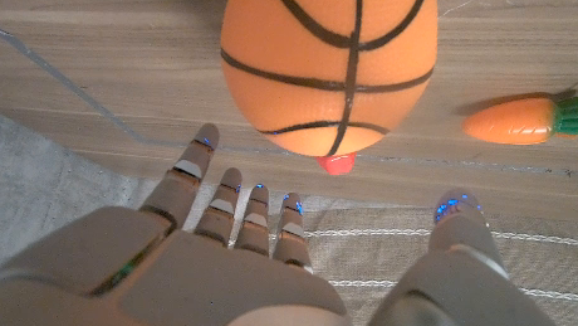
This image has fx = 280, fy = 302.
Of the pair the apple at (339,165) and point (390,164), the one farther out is point (390,164).
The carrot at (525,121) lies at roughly 28.0 cm from the camera.
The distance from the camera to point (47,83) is 34.8 cm.
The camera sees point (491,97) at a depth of 28.5 cm.
